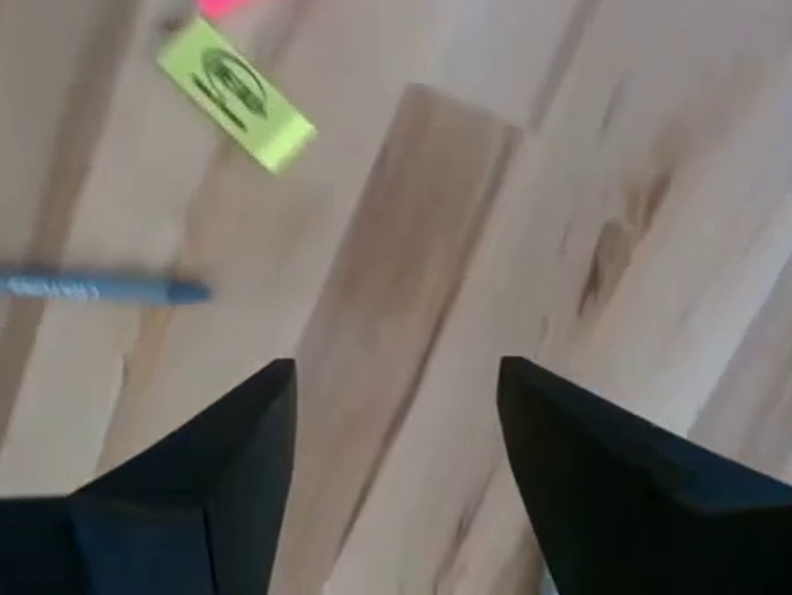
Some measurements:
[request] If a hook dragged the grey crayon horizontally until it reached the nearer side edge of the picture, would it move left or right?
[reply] Left.
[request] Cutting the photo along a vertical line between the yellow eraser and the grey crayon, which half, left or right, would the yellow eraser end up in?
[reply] Right.
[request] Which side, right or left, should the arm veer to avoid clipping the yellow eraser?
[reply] Right.
